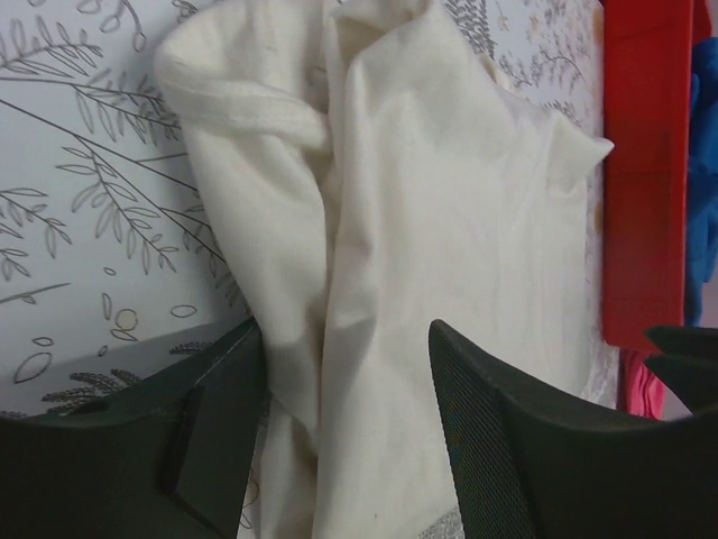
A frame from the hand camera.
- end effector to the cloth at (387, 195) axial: 4.2 centimetres
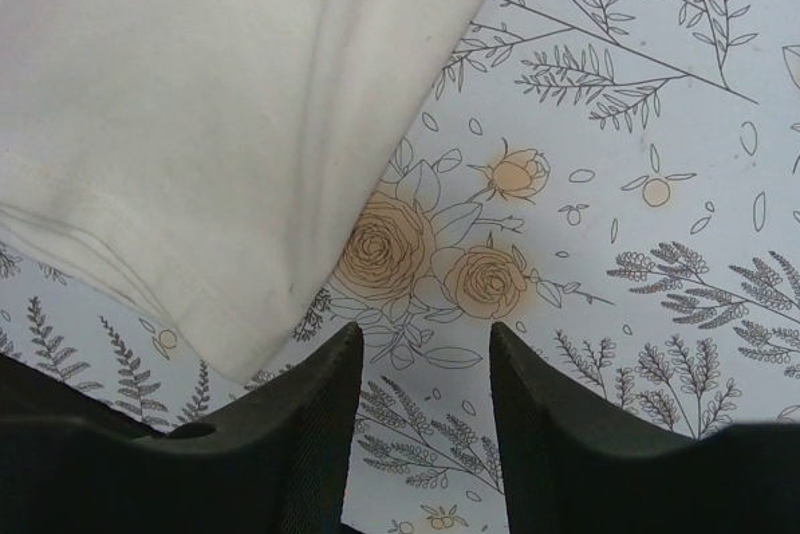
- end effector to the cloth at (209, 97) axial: 8.0 centimetres
